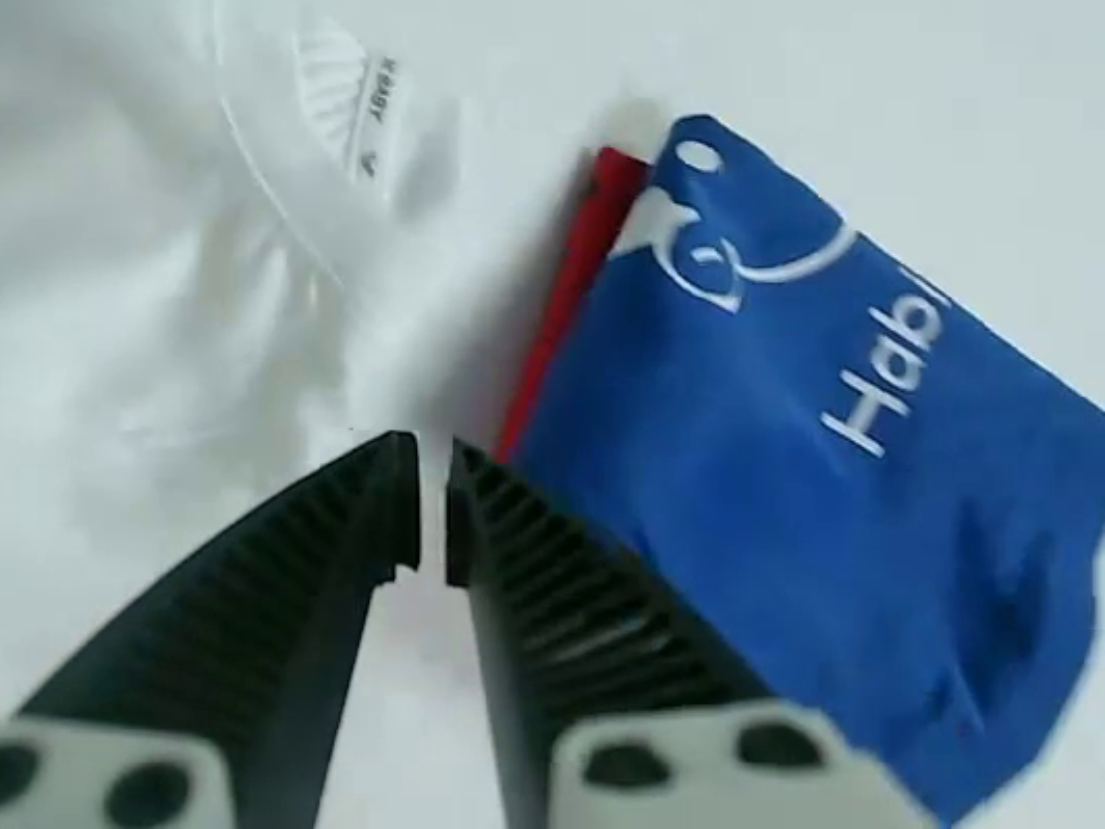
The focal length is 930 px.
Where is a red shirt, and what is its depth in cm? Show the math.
Location: (570, 300)
Edge pixels: (518, 445), (625, 153)
Apparent span = sqrt((625 - 518)^2 + (445 - 153)^2) = 311 px
True span: about 9.1 cm
Depth = focal length * true span / apparent span = 930 * 9.1 / 311 = 27.2 cm
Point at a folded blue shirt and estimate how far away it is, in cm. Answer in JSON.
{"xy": [827, 453], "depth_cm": 25.4}
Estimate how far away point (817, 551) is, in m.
0.249
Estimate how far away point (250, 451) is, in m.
0.232
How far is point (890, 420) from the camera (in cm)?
26.1
